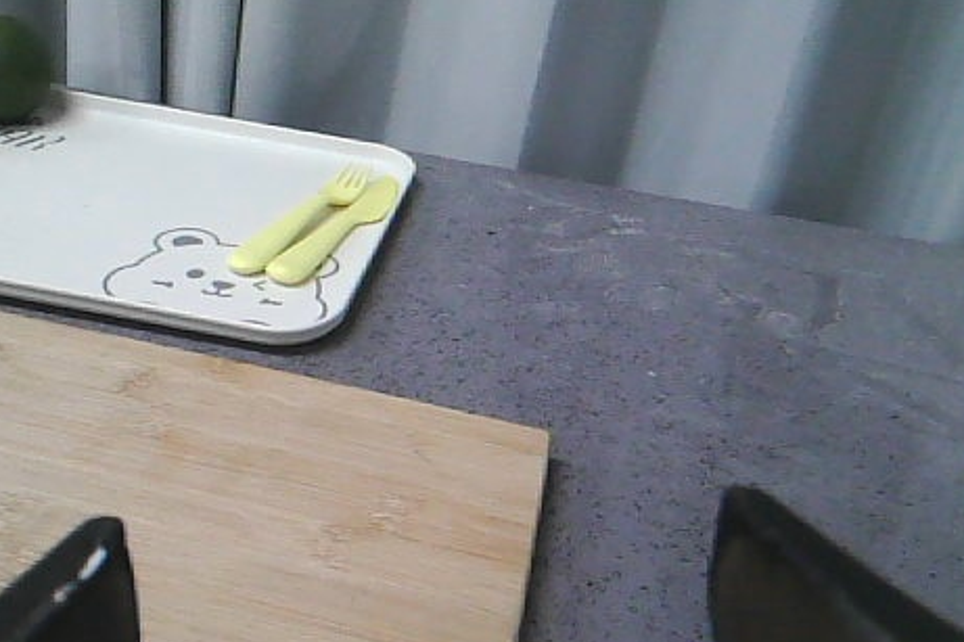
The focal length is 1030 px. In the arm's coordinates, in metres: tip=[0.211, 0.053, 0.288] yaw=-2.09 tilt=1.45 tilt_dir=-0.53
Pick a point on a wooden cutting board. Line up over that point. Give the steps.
Wooden cutting board: at (331, 536)
Spot straight below the gripper: below the image
Error right in the image: about -0.021 m
Error up in the image: about 0.193 m
Image right, in the arm's axes = (cos(yaw), sin(yaw)) = (cos(-2.09), sin(-2.09)) = (-0.496, -0.868)
Image up, in the arm's axes = (-sin(yaw), cos(yaw)) = (0.868, -0.496)
Move = error right * image right + error up * image up = -0.021 * (-0.496, -0.868) + 0.193 * (0.868, -0.496) = (0.178, -0.078) m
New position = tip + move = (0.211, 0.053) + (0.178, -0.078) = (0.389, -0.025) m
Distance to move = sqrt(0.178^2 + (-0.078)^2) = 0.194 m
Lined up to begin with (within 0.02 m)? 0.194 >= 0.02, so no
